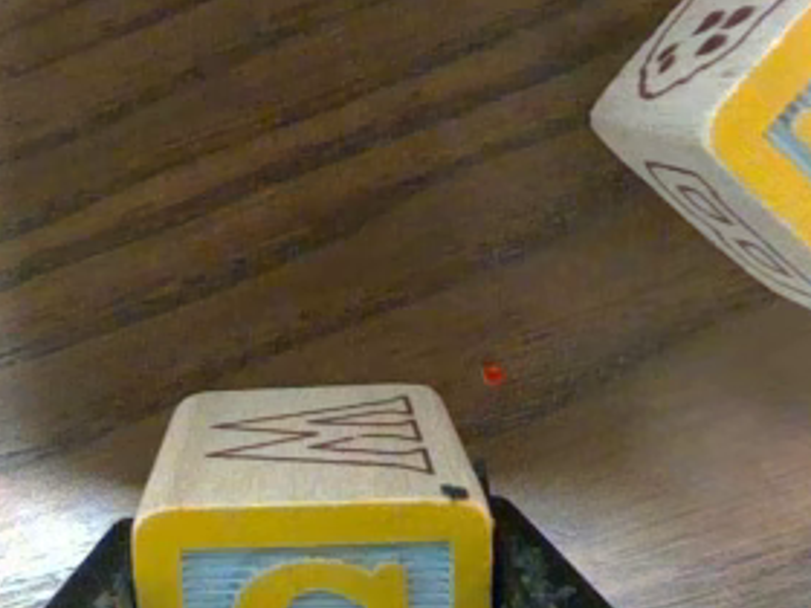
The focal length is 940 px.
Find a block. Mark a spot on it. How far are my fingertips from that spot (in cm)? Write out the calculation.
Where the fingertips would meet: at (287, 592), depth: about 9.5 cm
Block: at (314, 516), depth: about 7.6 cm
Ahead = object depth - fingertip depth = 7.6 - 9.5 = -1.9 cm
Right of the fingertips: about 0.2 cm
Down from the fingertips: about -1.3 cm
Total distance = sqrt(ahead^2 + right^2 + down^2) = sqrt((-1.9)^2 + 0.2^2 + (-1.3)^2) = 2.3 cm
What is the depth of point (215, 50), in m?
0.100
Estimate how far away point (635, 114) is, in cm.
8.6
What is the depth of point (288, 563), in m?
0.077
